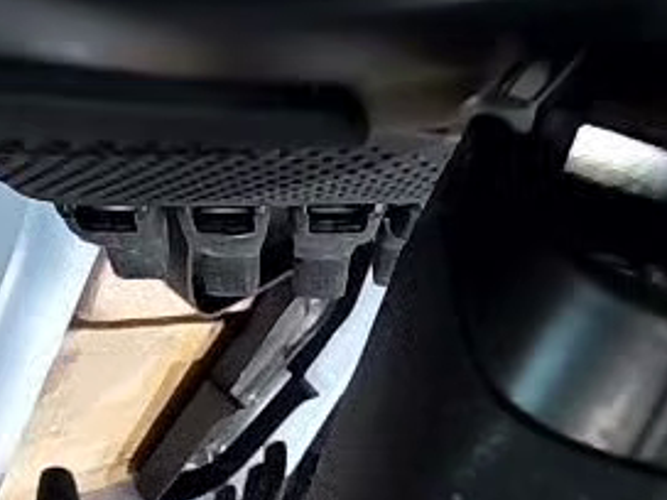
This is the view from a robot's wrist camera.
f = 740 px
> Find out if pixel x=187, y=400 is farther than 30 cm from the camera
Yep.
> camera to pixel x=187, y=94 distance pls
(Unit: centimetres) Digits only.
6.2
> I want to know how far pixel x=187, y=94 is from pixel x=356, y=138. (Unit: centimetres) Digits only.
1.6
> Give the depth of pixel x=175, y=148 relative to the camera. (Unit: centimetres) Digits only.
7.4
> Which sits closer to the camera, pixel x=253, y=327 or pixel x=356, y=138, in this frame?
pixel x=356, y=138
> Please report the distance between the lens and pixel x=555, y=283. (Unit: centimetres) Digits only.
5.4
> distance camera pixel x=437, y=74
(Unit: centimetres) Digits only.
5.9
